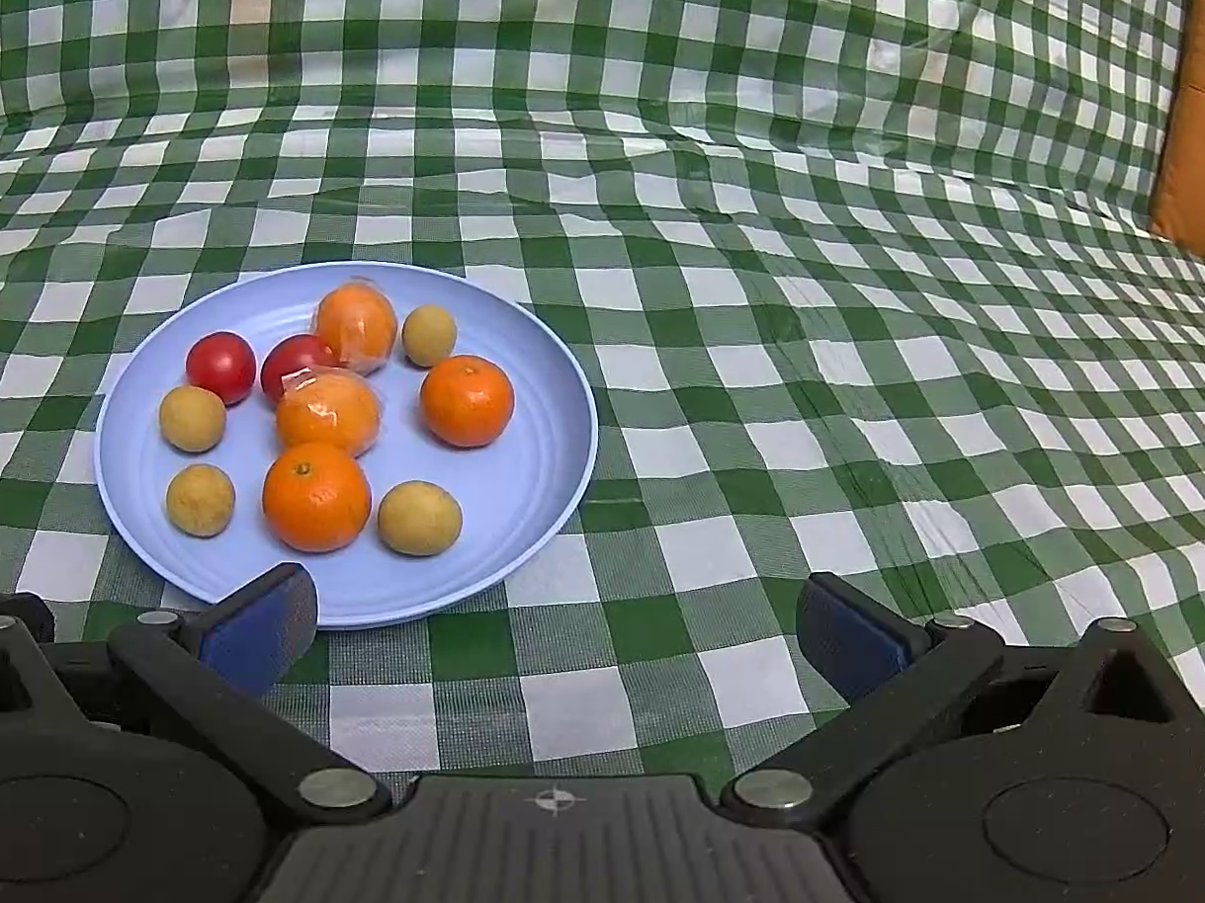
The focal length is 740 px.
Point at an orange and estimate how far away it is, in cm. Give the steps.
Location: (313, 494)
Opposite edges: (316, 443), (316, 552)
Span in pixels = 552 − 443 = 109 px
Real span ≈ 3.7 cm
Depth = focal length × real span / span in pixels = 740 × 3.7 / 109 = 25.1 cm
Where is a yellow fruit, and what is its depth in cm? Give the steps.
Location: (417, 516)
Opposite edges: (377, 513), (461, 523)
Span in pixels = √((461 − 377)² + (523 − 513)²) = 85 px
Real span ≈ 2.9 cm
Depth = focal length × real span / span in pixels = 740 × 2.9 / 85 = 25.2 cm
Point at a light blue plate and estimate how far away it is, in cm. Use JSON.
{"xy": [516, 489], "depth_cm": 28.1}
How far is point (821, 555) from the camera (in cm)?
28.1
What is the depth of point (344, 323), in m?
0.302
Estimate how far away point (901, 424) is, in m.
0.353
